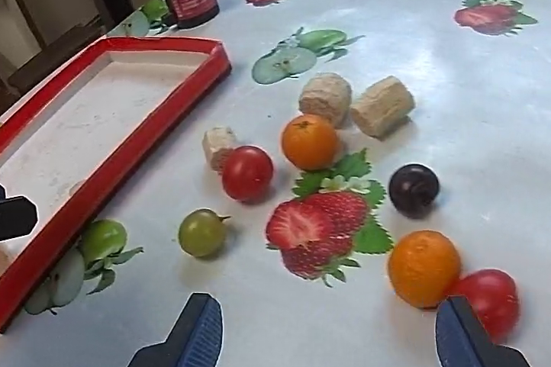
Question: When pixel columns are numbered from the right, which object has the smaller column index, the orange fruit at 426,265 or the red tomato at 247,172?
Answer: The orange fruit

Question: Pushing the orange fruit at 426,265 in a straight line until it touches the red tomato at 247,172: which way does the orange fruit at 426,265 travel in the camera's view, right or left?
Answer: Left

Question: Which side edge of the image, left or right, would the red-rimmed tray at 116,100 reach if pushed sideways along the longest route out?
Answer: Right

